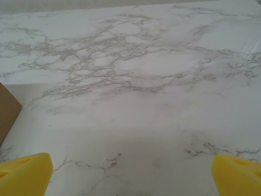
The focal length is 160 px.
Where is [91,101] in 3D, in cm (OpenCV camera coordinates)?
(-4.9, 0.4, 20.4)

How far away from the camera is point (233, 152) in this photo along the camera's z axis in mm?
152

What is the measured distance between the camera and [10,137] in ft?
0.59

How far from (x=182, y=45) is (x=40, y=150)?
247 millimetres

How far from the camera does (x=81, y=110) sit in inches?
7.73

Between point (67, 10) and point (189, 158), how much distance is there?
0.41 meters

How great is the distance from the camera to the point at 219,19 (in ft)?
1.01

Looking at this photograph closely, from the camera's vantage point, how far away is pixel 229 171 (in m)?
0.08

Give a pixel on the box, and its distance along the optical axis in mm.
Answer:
(6, 112), 181 mm

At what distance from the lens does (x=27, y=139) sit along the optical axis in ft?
0.58

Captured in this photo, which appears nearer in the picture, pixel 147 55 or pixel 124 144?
pixel 124 144

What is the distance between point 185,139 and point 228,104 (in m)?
0.07

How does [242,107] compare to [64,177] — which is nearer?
[64,177]

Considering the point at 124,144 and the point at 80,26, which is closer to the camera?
the point at 124,144

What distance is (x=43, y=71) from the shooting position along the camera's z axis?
249mm

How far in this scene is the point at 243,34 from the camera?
27.1 cm

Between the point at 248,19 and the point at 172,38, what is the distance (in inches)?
6.05

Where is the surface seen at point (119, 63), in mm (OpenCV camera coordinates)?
(-16, -53, 247)
